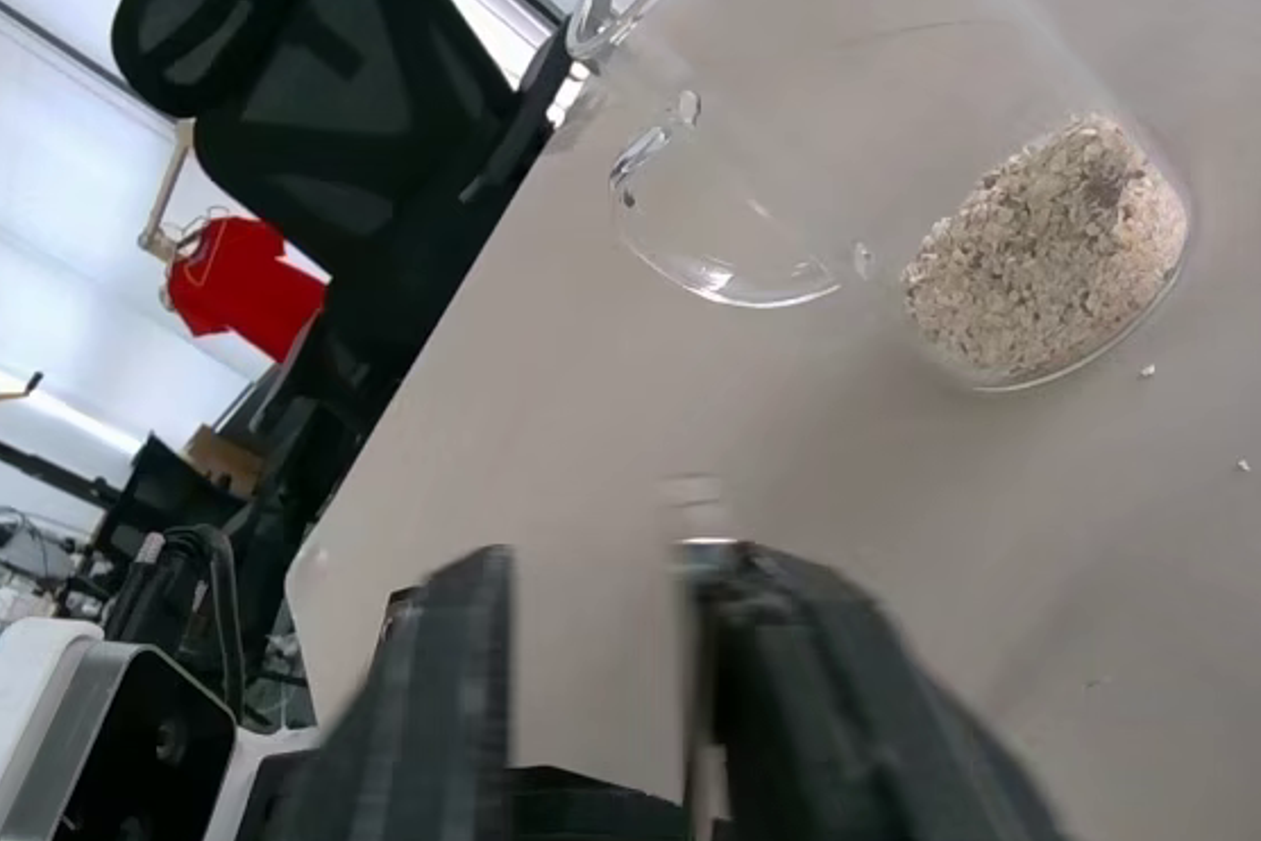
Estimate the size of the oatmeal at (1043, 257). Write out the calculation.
Physical size ≈ 4.5 cm
Endpoints: (975, 182), (1116, 336)
Size in the image = sqrt((1116 - 975)^2 + (336 - 182)^2) = 209 px
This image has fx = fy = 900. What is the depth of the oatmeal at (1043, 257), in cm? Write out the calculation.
Depth = focal length * physical size / size in the image = 900 * 4.5 / 209 = 19.4 cm
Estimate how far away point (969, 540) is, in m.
0.187
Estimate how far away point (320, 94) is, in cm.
103.1
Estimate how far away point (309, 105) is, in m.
1.042
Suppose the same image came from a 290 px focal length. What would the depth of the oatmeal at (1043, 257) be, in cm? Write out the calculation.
Depth = focal length * physical size / size in the image = 290 * 4.5 / 209 = 6.2 cm
